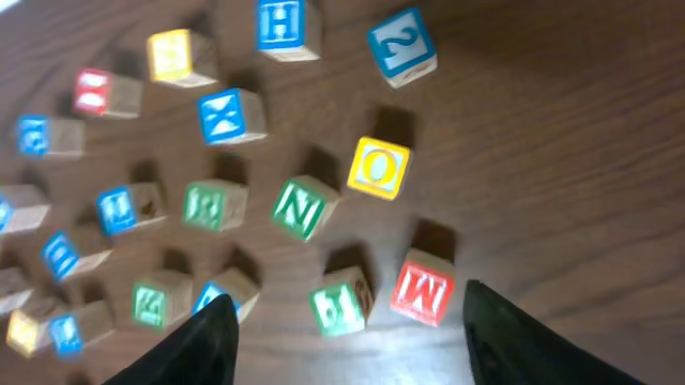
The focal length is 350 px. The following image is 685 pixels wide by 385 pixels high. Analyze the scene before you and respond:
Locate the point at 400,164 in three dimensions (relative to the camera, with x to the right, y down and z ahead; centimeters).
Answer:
(3.5, -1.5, 19.5)

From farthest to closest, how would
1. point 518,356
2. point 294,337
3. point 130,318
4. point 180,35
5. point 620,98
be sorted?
point 130,318
point 294,337
point 180,35
point 620,98
point 518,356

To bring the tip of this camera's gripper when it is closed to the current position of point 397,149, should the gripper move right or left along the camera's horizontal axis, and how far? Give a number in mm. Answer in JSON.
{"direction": "right", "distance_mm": 33}

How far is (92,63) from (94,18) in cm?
3.6

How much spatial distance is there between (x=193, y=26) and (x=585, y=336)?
1.101 ft

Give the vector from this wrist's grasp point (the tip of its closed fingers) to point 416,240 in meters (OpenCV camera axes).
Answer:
(0.051, -0.002, 0.133)

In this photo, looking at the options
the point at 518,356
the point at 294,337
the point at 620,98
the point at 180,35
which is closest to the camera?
the point at 518,356

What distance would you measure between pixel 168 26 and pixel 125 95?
63 mm

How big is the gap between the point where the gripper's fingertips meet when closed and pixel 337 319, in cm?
12.8

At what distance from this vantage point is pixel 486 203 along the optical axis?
21.4cm

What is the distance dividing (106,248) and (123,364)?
10.8cm

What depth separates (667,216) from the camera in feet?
0.618

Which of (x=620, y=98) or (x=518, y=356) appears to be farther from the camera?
(x=620, y=98)

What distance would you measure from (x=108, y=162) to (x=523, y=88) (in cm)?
31.9

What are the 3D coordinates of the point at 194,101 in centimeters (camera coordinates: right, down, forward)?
(-11.1, -6.8, 26.4)

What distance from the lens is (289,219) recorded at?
21.7cm

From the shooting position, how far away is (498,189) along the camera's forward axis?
0.211 metres

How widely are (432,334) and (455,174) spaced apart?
10.7 centimetres

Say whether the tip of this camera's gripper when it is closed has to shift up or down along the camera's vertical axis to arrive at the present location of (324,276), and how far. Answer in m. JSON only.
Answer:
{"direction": "down", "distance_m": 0.026}

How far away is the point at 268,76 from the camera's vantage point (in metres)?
0.245

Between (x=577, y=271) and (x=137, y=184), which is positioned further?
(x=137, y=184)

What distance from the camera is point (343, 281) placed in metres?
0.217

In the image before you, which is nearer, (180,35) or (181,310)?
(180,35)

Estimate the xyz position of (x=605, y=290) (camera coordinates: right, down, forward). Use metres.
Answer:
(0.155, 0.058, 0.200)

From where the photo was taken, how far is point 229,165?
10.29 inches

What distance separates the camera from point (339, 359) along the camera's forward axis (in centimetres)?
25.2

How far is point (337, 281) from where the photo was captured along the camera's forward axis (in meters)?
0.221
